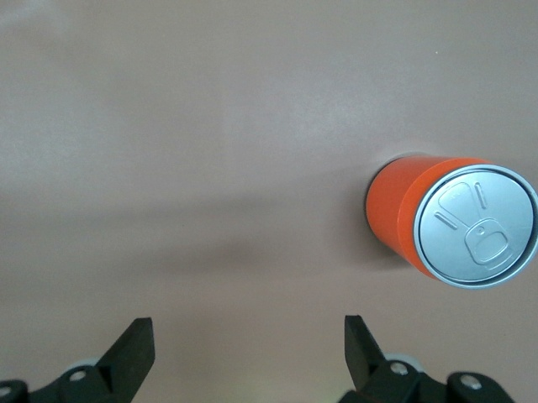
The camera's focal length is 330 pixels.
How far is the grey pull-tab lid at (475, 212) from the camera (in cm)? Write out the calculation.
Actual size: about 16.2 cm
Opposite edges: (475, 165), (475, 287)
Size in pixels = 287 - 165 = 122 px
Depth = focal length * actual size / size in pixels = 330 * 16.2 / 122 = 43.8 cm
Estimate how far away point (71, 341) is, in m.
0.69
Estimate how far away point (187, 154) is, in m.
0.61
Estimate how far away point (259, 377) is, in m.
0.69
